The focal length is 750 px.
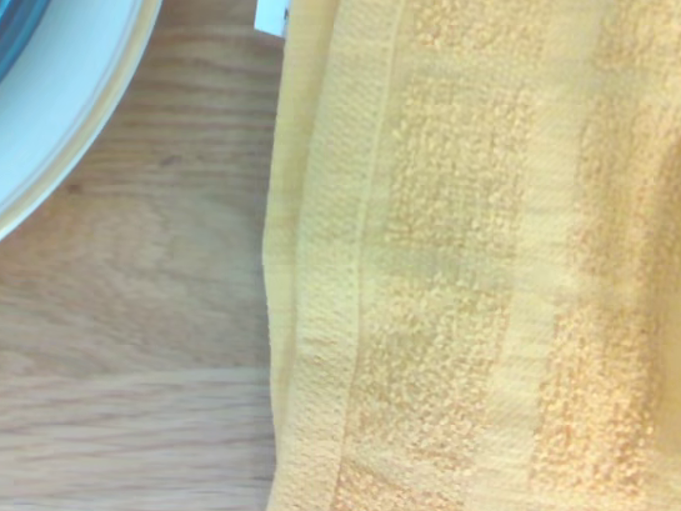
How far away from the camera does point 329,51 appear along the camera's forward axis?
190 mm

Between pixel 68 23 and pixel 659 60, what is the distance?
153 mm

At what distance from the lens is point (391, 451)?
181 millimetres

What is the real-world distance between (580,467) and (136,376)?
0.122 metres

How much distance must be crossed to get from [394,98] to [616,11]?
0.196 feet

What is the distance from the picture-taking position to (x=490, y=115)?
18.6cm

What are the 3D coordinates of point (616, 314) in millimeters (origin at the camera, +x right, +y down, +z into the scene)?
(67, 14, 182)

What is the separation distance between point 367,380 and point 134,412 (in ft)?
0.247

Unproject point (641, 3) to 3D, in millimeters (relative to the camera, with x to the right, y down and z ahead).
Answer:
(75, -63, 188)

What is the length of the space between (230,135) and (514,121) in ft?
0.274

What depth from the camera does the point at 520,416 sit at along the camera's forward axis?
0.179 metres

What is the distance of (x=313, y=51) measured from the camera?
0.193m

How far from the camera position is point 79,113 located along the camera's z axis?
0.202 meters

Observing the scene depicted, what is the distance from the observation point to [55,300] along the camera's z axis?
0.218 metres

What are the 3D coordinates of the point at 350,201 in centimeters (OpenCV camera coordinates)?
(0.2, -1.3, 18.5)

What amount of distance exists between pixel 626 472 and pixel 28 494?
0.528 ft

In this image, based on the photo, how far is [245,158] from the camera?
0.725 ft

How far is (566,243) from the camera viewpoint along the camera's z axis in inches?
7.21
